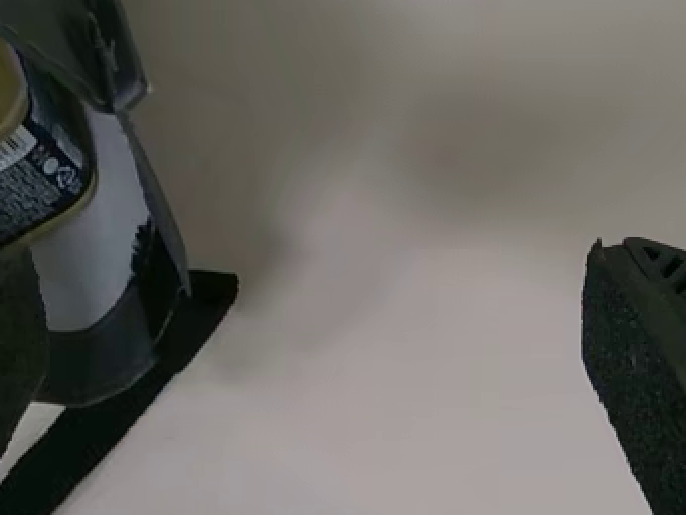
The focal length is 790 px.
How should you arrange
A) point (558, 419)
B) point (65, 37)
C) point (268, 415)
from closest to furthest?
1. point (65, 37)
2. point (558, 419)
3. point (268, 415)

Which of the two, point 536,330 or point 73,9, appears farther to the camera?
point 536,330

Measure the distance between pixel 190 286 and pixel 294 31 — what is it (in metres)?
0.114

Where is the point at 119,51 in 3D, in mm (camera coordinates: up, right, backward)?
(45, -48, -171)

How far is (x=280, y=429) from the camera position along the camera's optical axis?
0.253 meters

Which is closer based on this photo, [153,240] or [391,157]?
[153,240]

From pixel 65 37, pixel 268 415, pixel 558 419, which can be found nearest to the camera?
pixel 65 37

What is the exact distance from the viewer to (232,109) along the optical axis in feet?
0.956

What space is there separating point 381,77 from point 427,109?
0.022 m

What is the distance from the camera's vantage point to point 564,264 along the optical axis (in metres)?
0.238

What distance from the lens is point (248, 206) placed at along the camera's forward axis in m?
0.279

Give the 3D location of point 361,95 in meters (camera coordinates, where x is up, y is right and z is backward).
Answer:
(0.057, 0.007, -0.276)

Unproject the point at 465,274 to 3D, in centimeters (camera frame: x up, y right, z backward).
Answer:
(-0.5, 3.8, -24.7)

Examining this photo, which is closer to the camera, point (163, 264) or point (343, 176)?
point (163, 264)

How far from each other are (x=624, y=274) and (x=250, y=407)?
6.89 inches

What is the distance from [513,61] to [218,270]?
12.3cm

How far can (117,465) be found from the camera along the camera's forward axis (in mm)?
268

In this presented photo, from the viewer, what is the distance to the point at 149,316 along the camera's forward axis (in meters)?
0.240

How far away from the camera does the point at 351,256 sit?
10.27 inches

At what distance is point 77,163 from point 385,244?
0.111 m

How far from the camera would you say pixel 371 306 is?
0.834 ft

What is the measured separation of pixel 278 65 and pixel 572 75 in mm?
106

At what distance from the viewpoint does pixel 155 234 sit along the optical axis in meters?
0.232
